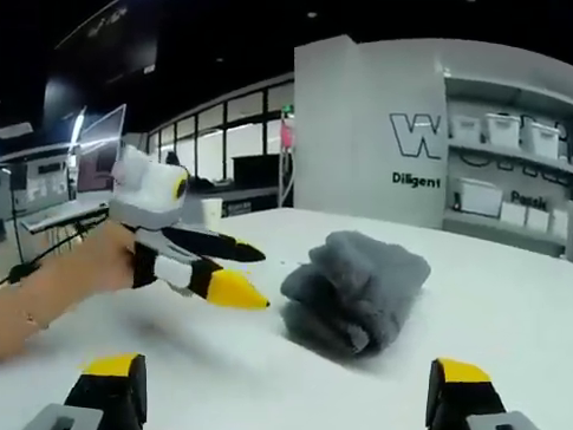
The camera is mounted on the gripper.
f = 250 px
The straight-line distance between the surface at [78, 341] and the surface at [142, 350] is 9.6 cm.
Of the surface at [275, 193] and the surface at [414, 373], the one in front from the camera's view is the surface at [414, 373].
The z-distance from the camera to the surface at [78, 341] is 19.0 cm.
